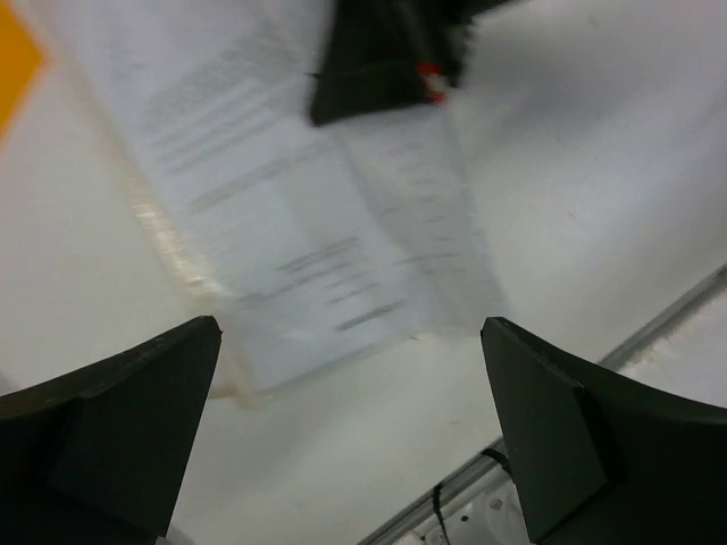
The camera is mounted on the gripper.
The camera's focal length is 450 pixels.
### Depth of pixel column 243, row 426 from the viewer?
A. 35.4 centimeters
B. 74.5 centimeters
A

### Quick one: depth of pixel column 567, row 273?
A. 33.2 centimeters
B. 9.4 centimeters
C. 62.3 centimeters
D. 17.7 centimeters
A

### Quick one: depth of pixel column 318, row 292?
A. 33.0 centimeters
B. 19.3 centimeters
A

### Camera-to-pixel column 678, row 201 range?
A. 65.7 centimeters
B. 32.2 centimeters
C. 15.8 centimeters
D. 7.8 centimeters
B

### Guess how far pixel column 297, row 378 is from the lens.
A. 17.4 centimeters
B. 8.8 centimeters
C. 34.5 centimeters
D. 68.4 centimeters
C

